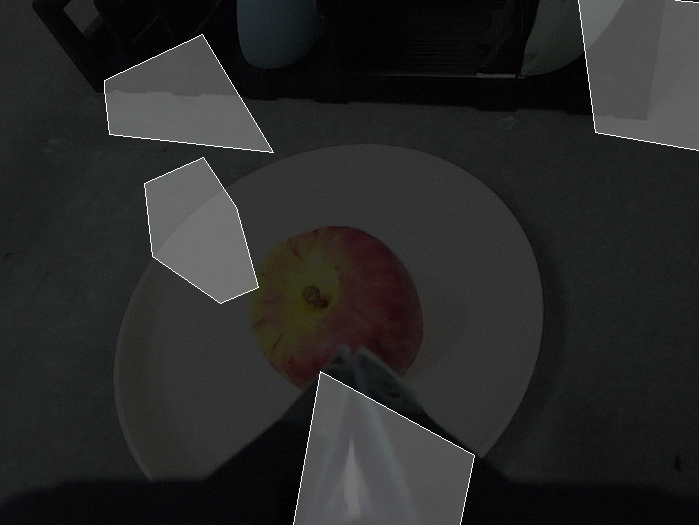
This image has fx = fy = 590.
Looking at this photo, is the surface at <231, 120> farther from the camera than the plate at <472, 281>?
yes
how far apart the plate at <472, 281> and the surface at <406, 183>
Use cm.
I'd say 6.7 cm.
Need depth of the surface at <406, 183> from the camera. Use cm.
It's 31.3 cm away.
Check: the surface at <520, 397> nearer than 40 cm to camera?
yes
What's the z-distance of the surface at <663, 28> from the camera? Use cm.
It's about 34.9 cm away.
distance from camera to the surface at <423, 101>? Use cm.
It's roughly 36.6 cm from the lens.
